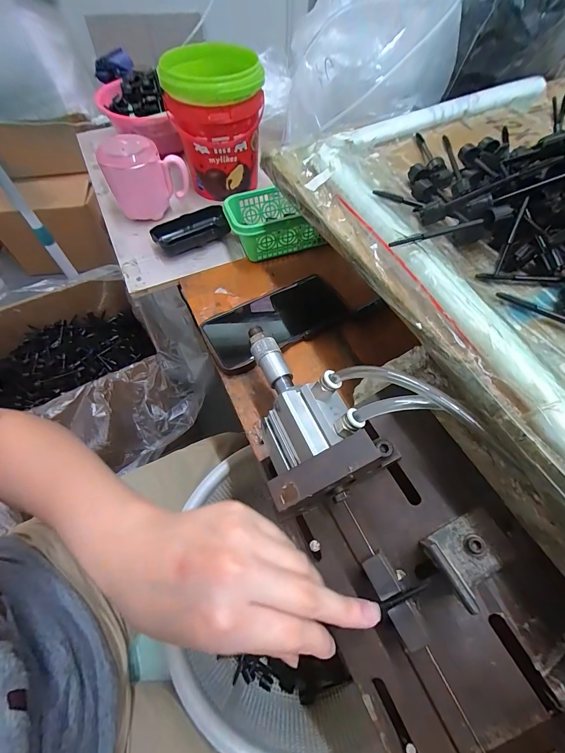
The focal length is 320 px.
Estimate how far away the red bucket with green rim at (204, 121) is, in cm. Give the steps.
Edge pixels: (188, 44), (223, 201)
Actual size ~ 24.0 cm
Apparent size = sqrt((223 - 188)**2 + (201 - 44)**2) = 161 px
Depth = focal length * actual size / apparent size = 320 * 24.0 / 161 = 47.7 cm
